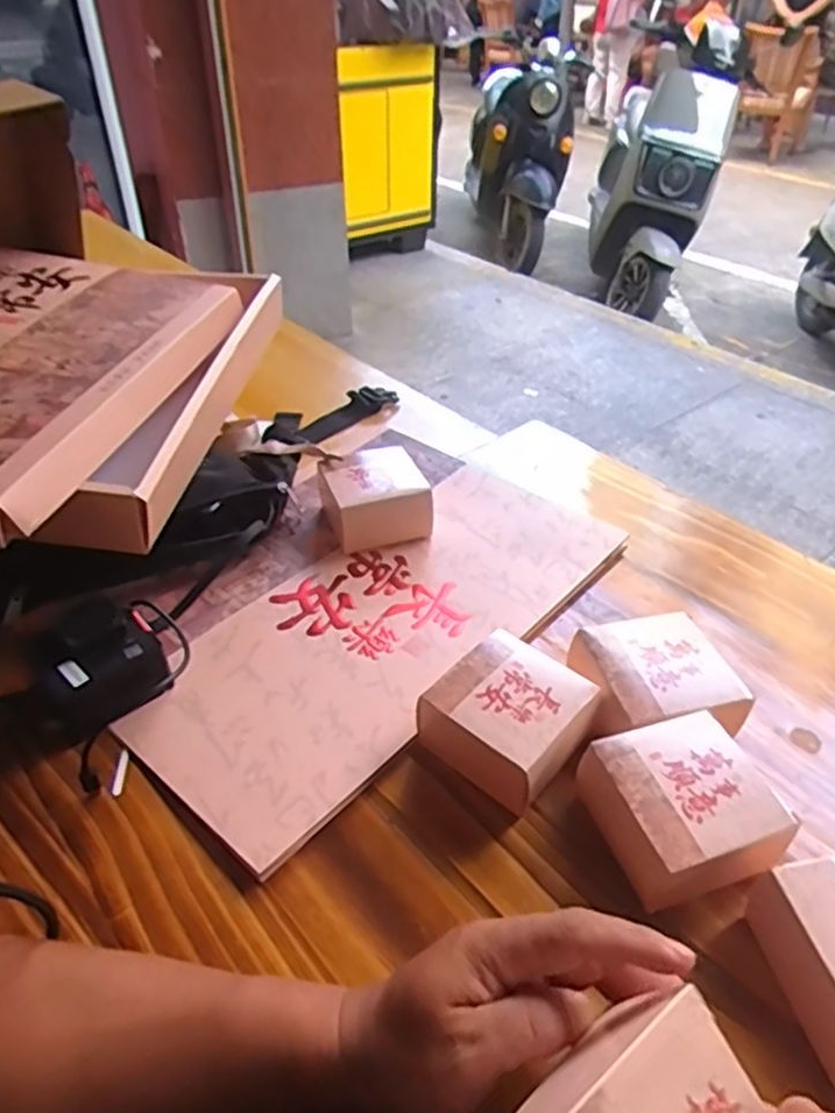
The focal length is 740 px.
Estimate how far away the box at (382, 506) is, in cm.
67.0
